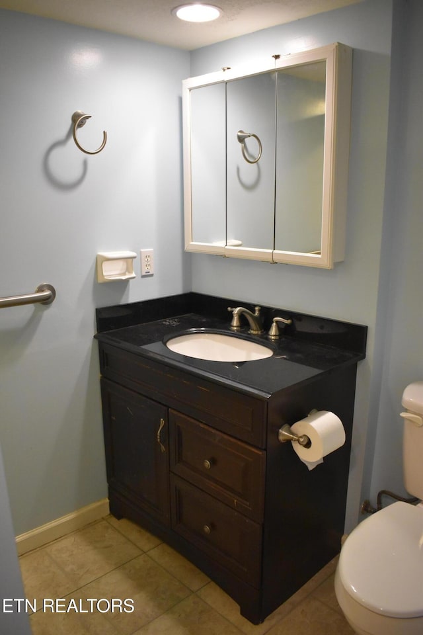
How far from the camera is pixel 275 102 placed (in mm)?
1907

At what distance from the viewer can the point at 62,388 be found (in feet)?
6.93

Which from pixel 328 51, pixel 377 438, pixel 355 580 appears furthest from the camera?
pixel 377 438

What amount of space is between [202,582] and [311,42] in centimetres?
202

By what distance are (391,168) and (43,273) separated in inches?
52.1

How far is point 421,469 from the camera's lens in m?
1.73

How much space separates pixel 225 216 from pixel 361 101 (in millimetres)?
713

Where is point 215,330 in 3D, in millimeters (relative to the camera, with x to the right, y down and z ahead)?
(16, 55, 2197)

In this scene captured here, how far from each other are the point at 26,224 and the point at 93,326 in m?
0.50

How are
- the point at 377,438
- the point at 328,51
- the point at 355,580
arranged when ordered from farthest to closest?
the point at 377,438 → the point at 328,51 → the point at 355,580

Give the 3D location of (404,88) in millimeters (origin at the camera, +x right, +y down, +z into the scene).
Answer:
(638, -758, 1694)

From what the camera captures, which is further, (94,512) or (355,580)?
(94,512)

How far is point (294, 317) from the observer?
207 centimetres

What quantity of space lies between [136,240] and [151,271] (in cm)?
16

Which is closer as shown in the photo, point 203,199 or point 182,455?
point 182,455

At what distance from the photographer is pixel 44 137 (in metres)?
1.88

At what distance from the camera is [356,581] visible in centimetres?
138

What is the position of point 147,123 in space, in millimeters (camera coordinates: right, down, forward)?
(-273, -823, 2170)

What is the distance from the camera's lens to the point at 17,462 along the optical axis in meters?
2.03

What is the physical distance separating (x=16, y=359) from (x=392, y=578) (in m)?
1.46

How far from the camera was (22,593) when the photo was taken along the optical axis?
1.18m

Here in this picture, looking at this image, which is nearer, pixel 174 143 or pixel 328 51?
pixel 328 51

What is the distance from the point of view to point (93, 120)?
2.00 m
